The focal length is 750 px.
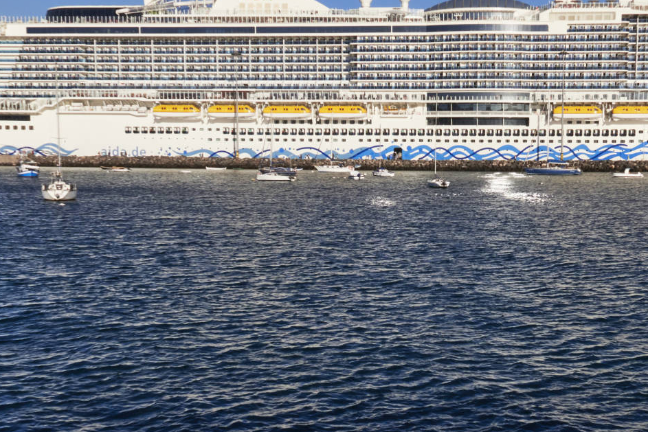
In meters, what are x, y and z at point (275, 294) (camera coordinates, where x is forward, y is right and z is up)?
(27.92, -1.68, -2.93)

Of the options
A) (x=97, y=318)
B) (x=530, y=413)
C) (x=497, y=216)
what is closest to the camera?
(x=530, y=413)

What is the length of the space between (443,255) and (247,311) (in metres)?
13.0

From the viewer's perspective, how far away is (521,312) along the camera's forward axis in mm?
24334

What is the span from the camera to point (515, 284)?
2889cm

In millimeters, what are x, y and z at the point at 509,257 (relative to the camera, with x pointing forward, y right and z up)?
(35045, 8901, -1974)

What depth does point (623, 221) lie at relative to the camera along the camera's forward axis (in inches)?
1860

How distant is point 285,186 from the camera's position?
78679mm

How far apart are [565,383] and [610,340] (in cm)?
419

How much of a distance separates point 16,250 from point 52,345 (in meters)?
18.8

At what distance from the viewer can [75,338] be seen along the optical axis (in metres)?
22.6

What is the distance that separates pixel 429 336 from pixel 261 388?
5862 millimetres

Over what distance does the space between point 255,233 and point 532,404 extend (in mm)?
29599

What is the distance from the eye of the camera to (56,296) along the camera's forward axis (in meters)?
28.4

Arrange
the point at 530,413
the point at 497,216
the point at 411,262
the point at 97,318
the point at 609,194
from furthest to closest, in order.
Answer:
the point at 609,194, the point at 497,216, the point at 411,262, the point at 97,318, the point at 530,413

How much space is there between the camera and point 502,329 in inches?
874

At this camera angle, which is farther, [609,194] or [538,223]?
[609,194]

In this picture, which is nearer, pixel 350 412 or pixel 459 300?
pixel 350 412

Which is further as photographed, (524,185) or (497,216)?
(524,185)

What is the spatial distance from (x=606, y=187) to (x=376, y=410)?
63584mm

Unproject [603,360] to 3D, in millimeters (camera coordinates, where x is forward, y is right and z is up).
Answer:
(18887, 7415, -3832)

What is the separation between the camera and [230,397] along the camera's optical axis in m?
17.5

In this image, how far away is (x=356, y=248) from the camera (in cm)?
3802
